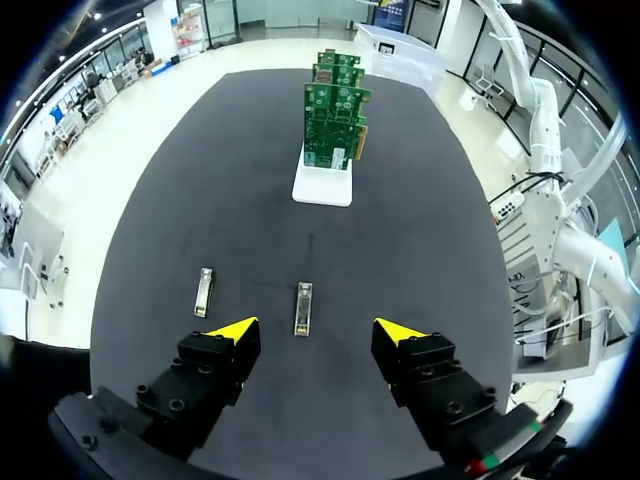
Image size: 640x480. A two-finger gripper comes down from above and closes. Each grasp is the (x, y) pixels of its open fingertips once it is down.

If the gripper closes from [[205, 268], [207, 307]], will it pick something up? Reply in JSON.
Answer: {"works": false, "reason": "slips"}

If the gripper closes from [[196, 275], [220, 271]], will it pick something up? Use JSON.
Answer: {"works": true}

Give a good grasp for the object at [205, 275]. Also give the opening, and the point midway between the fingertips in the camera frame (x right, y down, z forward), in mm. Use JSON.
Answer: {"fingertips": [[192, 290], [217, 296]], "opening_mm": 36, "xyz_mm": [-136, 59, 213]}

